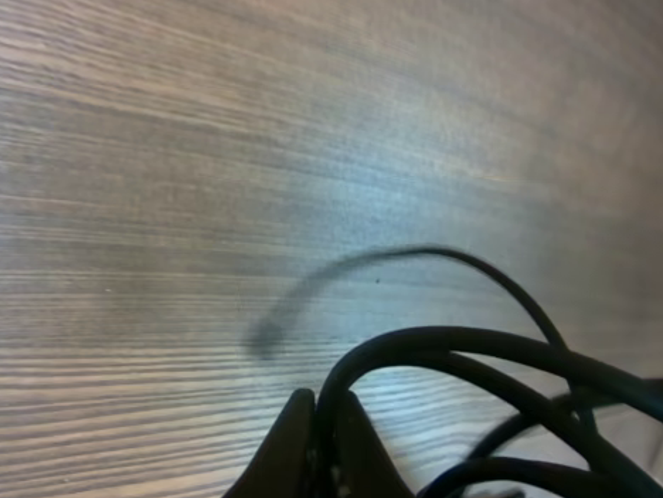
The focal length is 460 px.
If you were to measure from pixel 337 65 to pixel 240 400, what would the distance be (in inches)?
8.40

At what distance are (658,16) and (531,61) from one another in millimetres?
149

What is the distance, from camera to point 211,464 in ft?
0.994

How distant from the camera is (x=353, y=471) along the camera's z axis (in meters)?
0.061

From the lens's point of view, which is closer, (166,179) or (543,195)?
(166,179)

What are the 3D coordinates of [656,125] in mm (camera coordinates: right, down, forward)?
(303, -115, 428)

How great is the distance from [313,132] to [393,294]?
0.134 metres

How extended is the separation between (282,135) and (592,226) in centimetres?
32.9

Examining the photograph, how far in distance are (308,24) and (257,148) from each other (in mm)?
68

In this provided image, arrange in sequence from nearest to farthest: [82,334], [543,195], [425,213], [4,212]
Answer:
[4,212] → [82,334] → [425,213] → [543,195]

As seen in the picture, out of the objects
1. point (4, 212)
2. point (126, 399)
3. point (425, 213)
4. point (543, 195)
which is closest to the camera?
point (4, 212)

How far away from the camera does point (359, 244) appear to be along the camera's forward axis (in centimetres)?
30.2

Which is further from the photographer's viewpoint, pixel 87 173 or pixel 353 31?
pixel 353 31

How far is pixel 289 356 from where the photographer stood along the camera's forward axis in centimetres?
30.5

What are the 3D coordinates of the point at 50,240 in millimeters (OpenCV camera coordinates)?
(-131, -4, 211)

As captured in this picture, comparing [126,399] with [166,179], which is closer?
[166,179]

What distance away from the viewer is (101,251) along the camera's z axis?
224mm

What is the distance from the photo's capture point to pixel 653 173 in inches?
17.87

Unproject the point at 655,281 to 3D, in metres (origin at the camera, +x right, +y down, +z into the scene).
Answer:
(0.379, 0.038, 0.536)

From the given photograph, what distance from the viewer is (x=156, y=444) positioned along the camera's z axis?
276 millimetres

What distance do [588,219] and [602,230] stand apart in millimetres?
32

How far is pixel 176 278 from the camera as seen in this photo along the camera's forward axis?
0.247 metres

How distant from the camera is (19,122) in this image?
0.190 m
